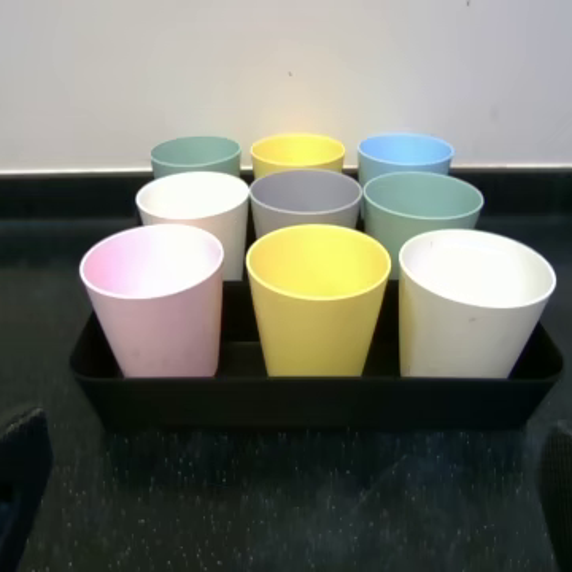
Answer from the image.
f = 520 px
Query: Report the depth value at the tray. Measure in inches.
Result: 10.6 in
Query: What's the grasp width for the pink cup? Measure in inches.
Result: 2.6 in
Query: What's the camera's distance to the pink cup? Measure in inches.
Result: 9.3 in
